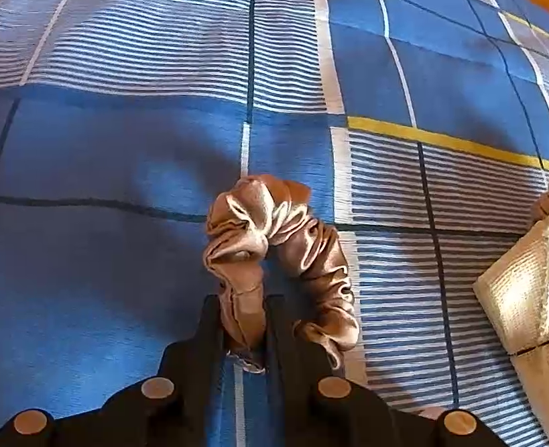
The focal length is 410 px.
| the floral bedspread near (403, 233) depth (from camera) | no floral bedspread in this image |
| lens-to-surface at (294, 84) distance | 17.5 cm |
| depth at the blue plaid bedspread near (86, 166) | 13.4 cm |
